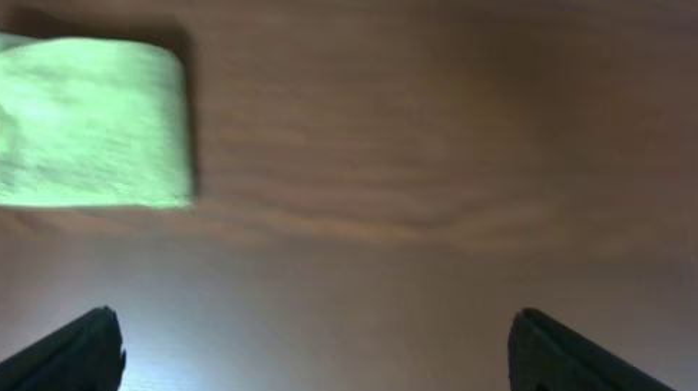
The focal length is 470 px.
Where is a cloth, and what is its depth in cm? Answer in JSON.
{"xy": [80, 93], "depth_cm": 33.0}
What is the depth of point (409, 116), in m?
0.385
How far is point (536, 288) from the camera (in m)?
0.376
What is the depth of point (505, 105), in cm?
38.9
